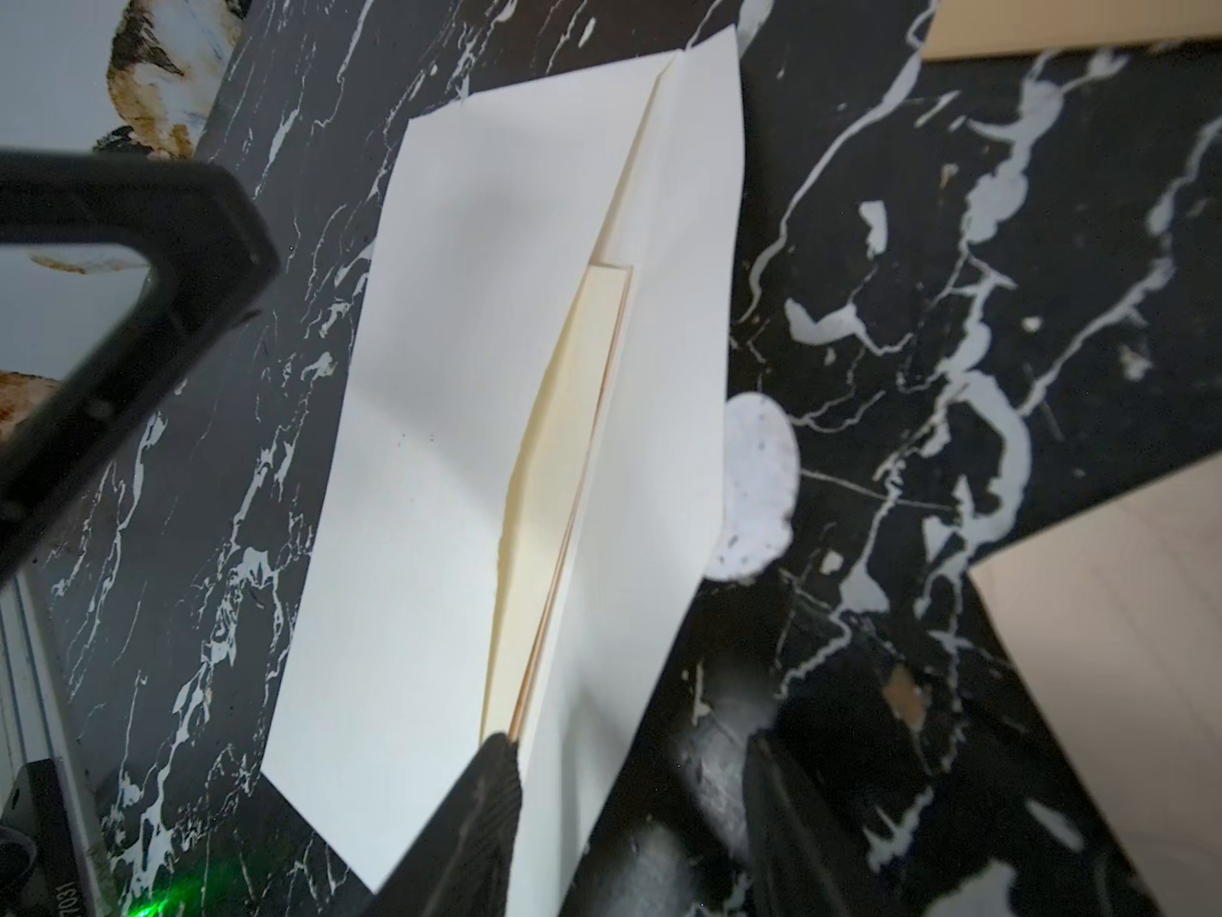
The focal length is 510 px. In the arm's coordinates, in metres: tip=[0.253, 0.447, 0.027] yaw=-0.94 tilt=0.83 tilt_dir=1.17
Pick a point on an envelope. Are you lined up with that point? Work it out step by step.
Envelope: at (566, 186)
Where the gripper would land if lowered vertically: (666, 740)
Error right in the image ≈ -0.026 m
Error up in the image ≈ 0.128 m
Image right, in the arm's axes = (cos(yaw), sin(yaw)) = (cos(-0.94), sin(-0.94)) = (0.590, -0.808)
Image up, in the arm's axes = (-sin(yaw), cos(yaw)) = (0.808, 0.590)
Move = error right * image right + error up * image up = -0.026 * (0.590, -0.808) + 0.128 * (0.808, 0.590) = (0.088, 0.097) m
New position = tip + move = (0.253, 0.447) + (0.088, 0.097) = (0.341, 0.544) m
Distance to move = sqrt(0.088^2 + 0.097^2) = 0.131 m
Lined up (within 0.02 m)? 0.131 >= 0.02, so no
